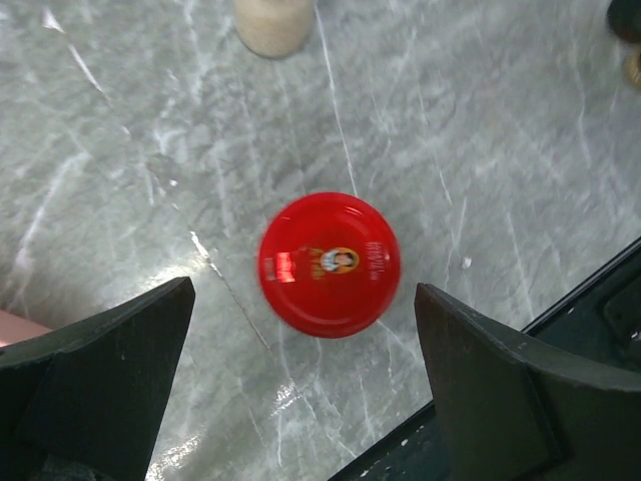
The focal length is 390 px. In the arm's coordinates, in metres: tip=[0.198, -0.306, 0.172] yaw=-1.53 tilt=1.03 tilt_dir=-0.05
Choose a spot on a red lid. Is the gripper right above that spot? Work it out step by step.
Red lid: at (328, 255)
Spot straight below the gripper: (298, 290)
Error right in the image ~ 0.013 m
Error up in the image ~ 0.015 m
Image right, in the arm's axes = (cos(yaw), sin(yaw)) = (cos(-1.53), sin(-1.53)) = (0.041, -0.999)
Image up, in the arm's axes = (-sin(yaw), cos(yaw)) = (0.999, 0.041)
Move = error right * image right + error up * image up = 0.013 * (0.041, -0.999) + 0.015 * (0.999, 0.041) = (0.016, -0.012) m
Goal = tip + move = (0.198, -0.306) + (0.016, -0.012) = (0.214, -0.318) m
Length of the move = sqrt(0.016**2 + (-0.012)**2) = 0.02000 m
Lined up (within 0.02 m)? 0.02000 >= 0.02, so no
